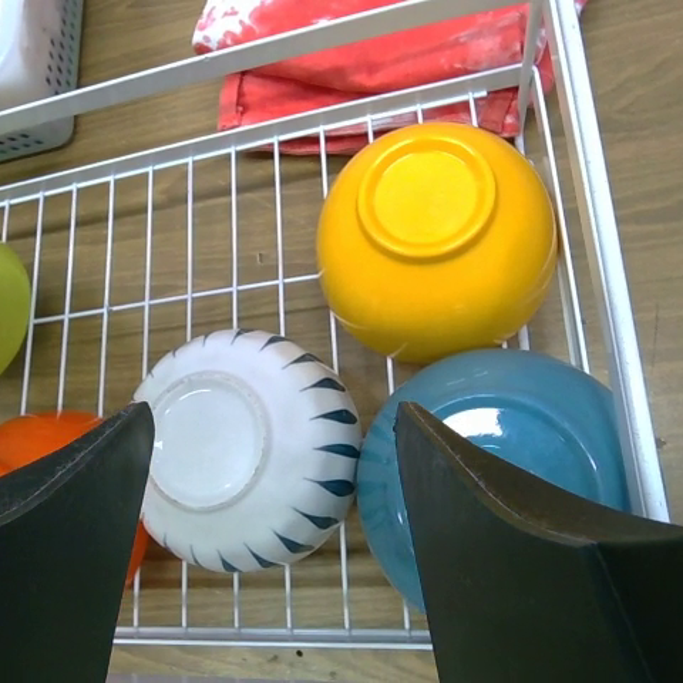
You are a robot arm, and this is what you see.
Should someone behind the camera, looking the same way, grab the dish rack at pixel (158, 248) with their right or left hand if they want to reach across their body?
right
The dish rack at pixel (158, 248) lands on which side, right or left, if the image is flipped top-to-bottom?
left
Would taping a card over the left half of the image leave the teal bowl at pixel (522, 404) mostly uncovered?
yes
